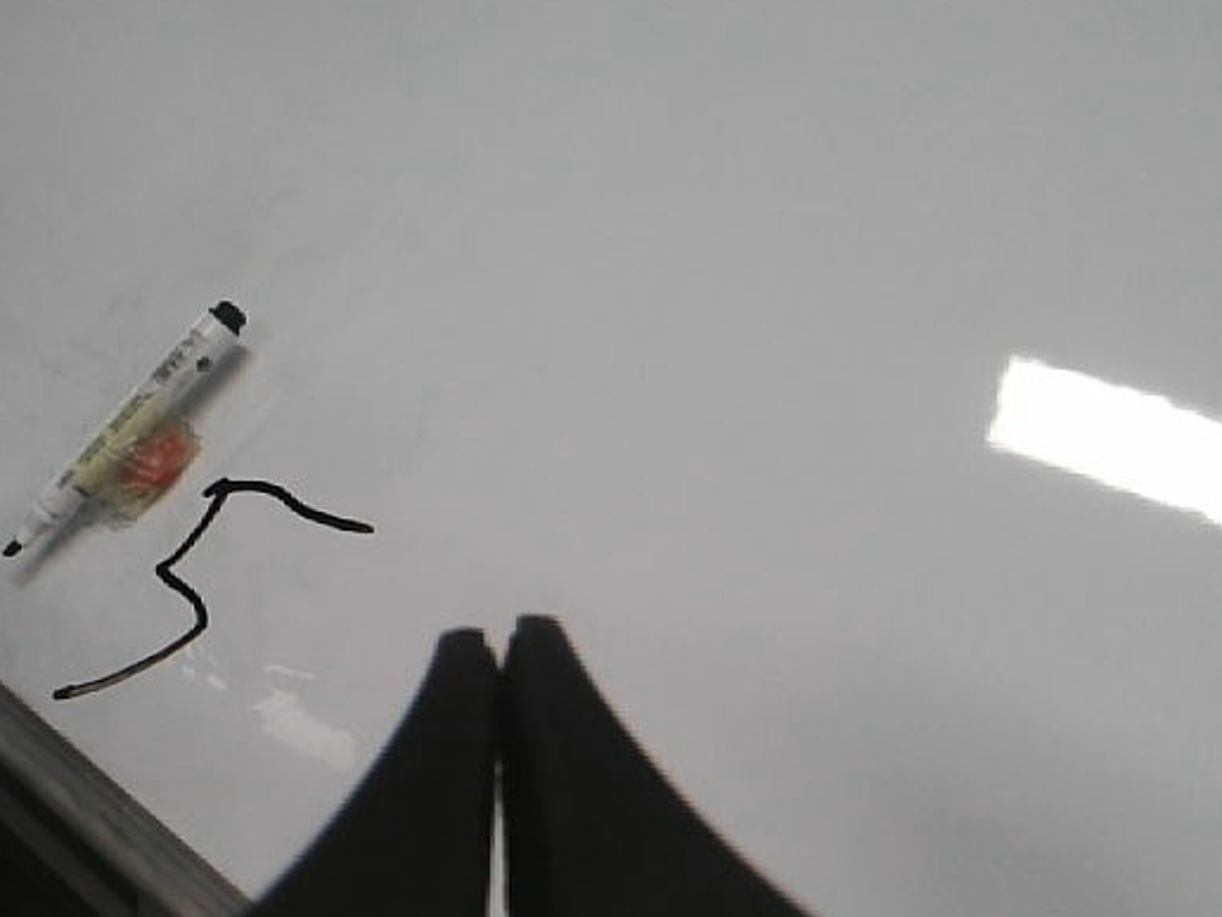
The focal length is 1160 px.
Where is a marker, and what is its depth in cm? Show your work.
Position in the image: (209, 342)
Endpoints: (14, 555), (237, 310)
Span in the image = √((237 − 14)² + (555 − 310)²) = 331 px
Actual span ≈ 13.6 cm
Depth = focal length × actual span / span in the image = 1160 × 13.6 / 331 = 47.7 cm
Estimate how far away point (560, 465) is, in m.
0.41
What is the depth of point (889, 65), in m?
0.42
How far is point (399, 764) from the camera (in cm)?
8.6
